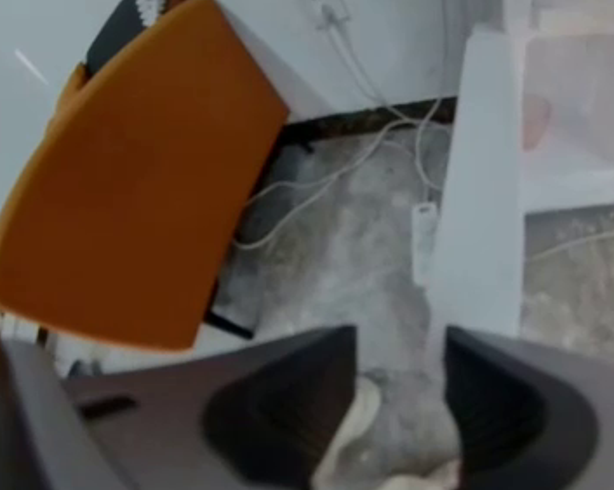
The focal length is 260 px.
The spot at pixel (x=581, y=364) vs the spot at pixel (x=376, y=251): is the first one farther from the camera? -> no
Quick one: depth of the floor near (x=359, y=200) (centimeters)? -> 65.1 cm
